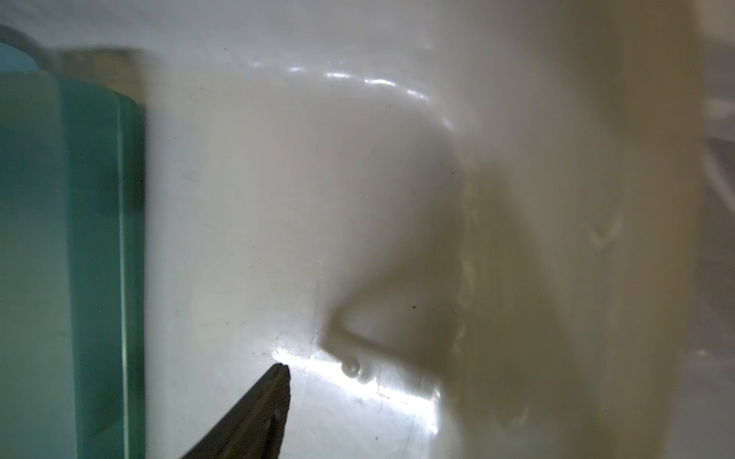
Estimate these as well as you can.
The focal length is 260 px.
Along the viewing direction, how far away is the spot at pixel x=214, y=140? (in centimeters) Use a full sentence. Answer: Along the camera's viewing axis, the spot at pixel x=214, y=140 is 11.4 centimetres out.
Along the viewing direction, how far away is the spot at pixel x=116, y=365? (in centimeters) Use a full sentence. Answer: Along the camera's viewing axis, the spot at pixel x=116, y=365 is 13.1 centimetres out.
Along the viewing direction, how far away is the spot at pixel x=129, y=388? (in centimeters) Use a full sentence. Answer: Along the camera's viewing axis, the spot at pixel x=129, y=388 is 13.6 centimetres out.
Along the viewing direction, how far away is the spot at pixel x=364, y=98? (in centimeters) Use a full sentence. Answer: Along the camera's viewing axis, the spot at pixel x=364, y=98 is 9.7 centimetres out.
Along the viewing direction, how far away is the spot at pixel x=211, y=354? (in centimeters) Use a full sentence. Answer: Along the camera's viewing axis, the spot at pixel x=211, y=354 is 12.8 centimetres out.
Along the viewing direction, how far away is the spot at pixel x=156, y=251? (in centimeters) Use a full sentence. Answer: Along the camera's viewing axis, the spot at pixel x=156, y=251 is 13.1 centimetres out.
